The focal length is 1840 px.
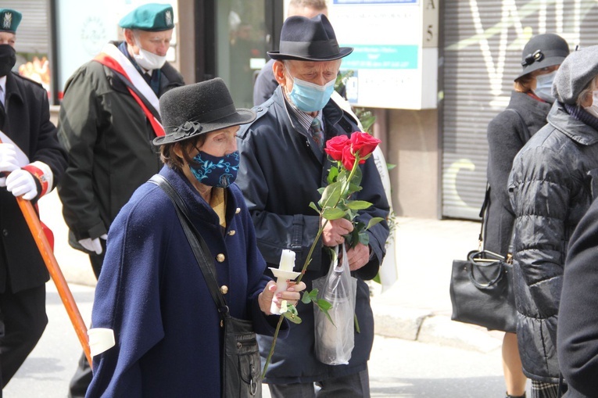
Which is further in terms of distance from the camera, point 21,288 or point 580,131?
point 21,288

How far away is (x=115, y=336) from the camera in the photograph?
5407 millimetres

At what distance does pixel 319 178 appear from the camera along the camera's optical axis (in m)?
7.36

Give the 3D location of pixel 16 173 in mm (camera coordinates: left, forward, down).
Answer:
(1296, 8449, -115)

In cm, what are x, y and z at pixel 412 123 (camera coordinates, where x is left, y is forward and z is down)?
(-112, 1816, -75)

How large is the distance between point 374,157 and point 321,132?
1526 millimetres

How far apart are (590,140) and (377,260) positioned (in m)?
1.01

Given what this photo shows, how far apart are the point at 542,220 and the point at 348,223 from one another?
746 millimetres

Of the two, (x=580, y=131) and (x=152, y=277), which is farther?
(x=580, y=131)

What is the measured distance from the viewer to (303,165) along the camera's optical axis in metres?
7.29

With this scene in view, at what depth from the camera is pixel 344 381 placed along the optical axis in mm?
7346

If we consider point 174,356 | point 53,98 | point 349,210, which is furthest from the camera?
point 53,98

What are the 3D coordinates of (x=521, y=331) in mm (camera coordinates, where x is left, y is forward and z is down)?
(-873, 7207, 518)

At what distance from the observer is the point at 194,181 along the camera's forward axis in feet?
19.0

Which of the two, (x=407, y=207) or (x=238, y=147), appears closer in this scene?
(x=238, y=147)

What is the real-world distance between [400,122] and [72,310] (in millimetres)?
11326

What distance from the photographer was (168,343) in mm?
5456

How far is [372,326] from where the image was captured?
7.60 m

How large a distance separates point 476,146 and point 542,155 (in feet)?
35.0

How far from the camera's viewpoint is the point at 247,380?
227 inches

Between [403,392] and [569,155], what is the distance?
3.99 metres

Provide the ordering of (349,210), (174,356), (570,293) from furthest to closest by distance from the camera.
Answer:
(349,210)
(174,356)
(570,293)

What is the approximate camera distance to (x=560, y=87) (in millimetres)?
7222
